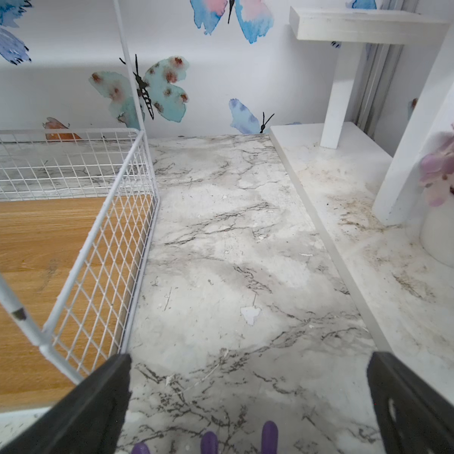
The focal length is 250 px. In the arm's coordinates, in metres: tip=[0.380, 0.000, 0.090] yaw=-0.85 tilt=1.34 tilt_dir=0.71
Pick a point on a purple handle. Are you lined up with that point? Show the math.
Purple handle: at (268, 429)
Where the gripper would land if it went straight down: (240, 434)
Offset right in the image ≈ 0.015 m
Offset up in the image ≈ -0.003 m
Image right, in the arm's axes = (cos(yaw), sin(yaw)) = (cos(-0.85), sin(-0.85)) = (0.660, -0.751)
Image up, in the arm's axes = (-sin(yaw), cos(yaw)) = (0.751, 0.660)
Move = offset right · image right + offset up · image up = 0.015 · (0.660, -0.751) + (-0.003) · (0.751, 0.660) = (0.008, -0.013) m
New position = tip + move = (0.380, 0.000) + (0.008, -0.013) = (0.388, -0.013) m
Distance to move = √(0.008² + (-0.013)²) = 0.015 m
Lined up (within 0.02 m)? 0.015 < 0.02, so yes
